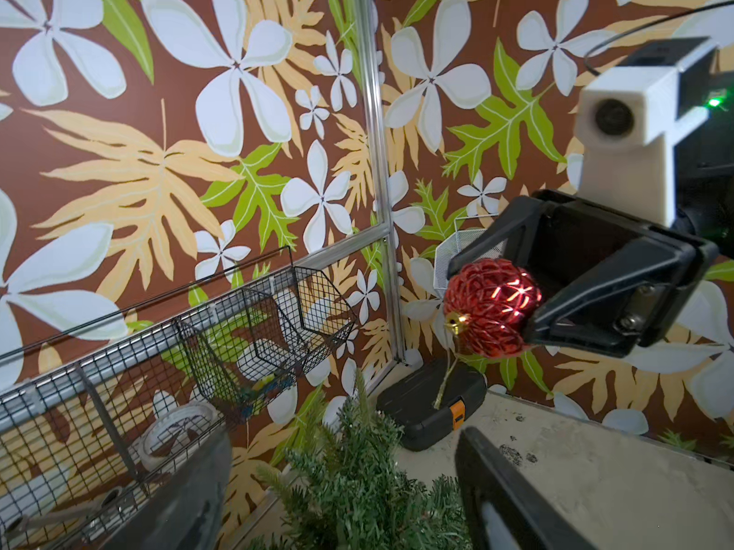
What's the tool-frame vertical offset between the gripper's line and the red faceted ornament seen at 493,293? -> up by 0.004 m
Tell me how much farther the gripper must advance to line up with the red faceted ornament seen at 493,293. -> 0.079 m
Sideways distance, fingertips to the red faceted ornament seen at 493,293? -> right by 0.078 m
